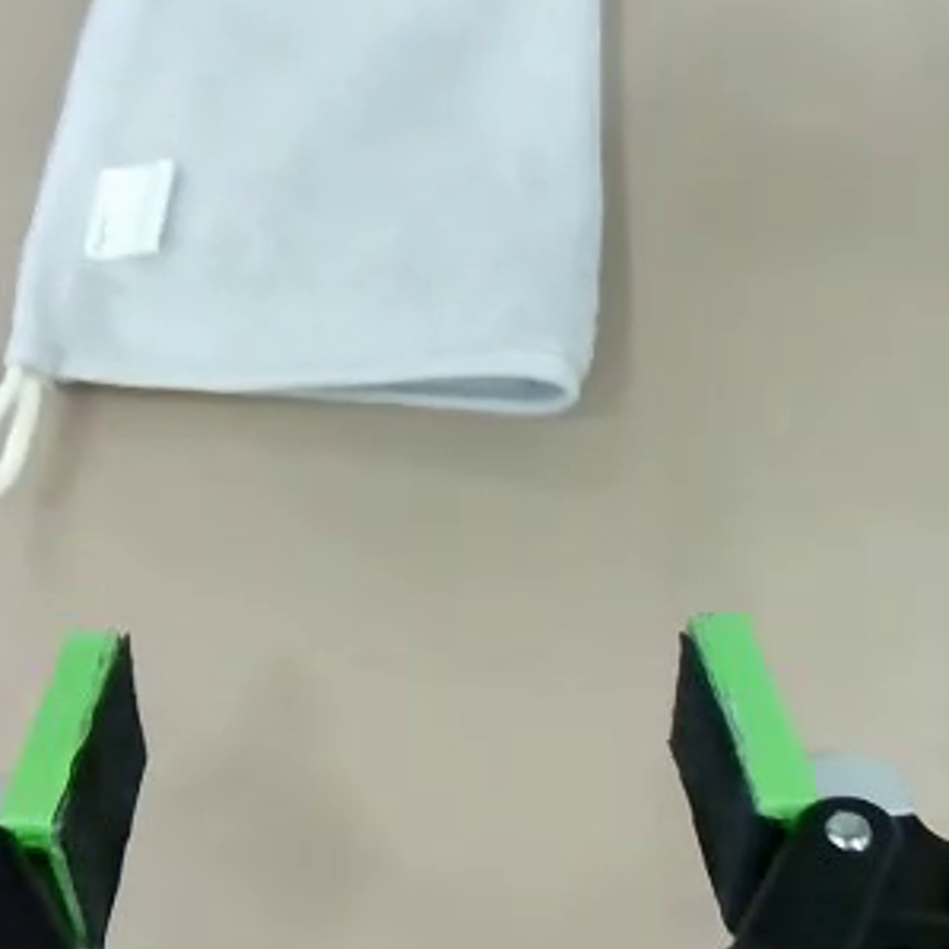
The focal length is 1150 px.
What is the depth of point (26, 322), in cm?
33.7
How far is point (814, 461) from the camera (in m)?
0.318
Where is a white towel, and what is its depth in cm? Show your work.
Position in the image: (322, 176)
Opposite edges: (74, 61), (598, 53)
Span in the image = √((598 − 74)² + (61 − 53)²) = 524 px
Physical span ≈ 17.6 cm
Distance from the camera = focal length × physical span / span in the image = 1150 × 17.6 / 524 = 38.6 cm
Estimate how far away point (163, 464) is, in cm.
32.1
